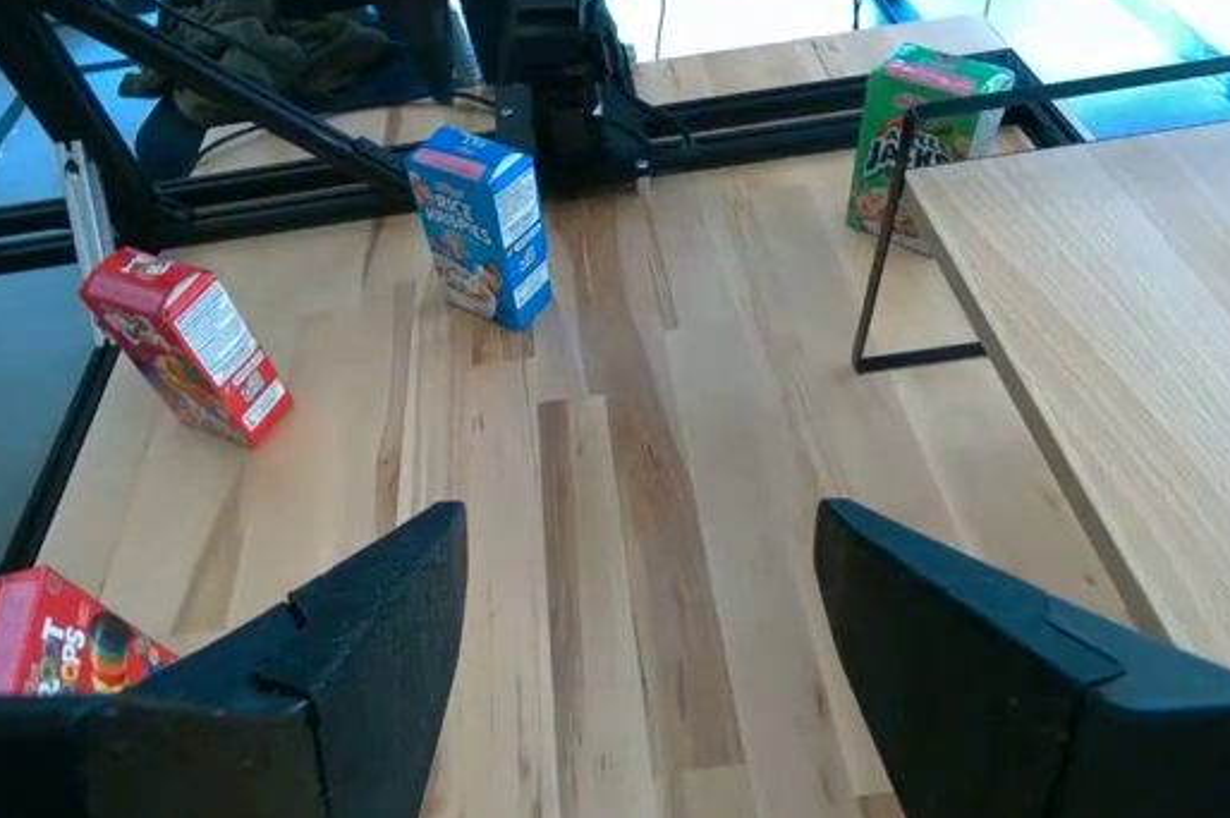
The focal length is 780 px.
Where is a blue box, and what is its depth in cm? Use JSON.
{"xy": [470, 173], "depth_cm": 46.2}
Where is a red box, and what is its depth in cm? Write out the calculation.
Pixel: (166, 314)
Edges: (115, 251), (266, 430)
Size in pixels = √((266 − 115)² + (430 − 251)²) = 234 px
True size ≈ 13.8 cm
Distance = focal length × true size / size in pixels = 780 × 13.8 / 234 = 46.0 cm
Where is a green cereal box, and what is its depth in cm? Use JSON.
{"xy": [927, 75], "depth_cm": 47.0}
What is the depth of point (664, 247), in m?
0.59
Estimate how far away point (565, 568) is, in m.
0.43
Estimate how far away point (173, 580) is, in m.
0.45
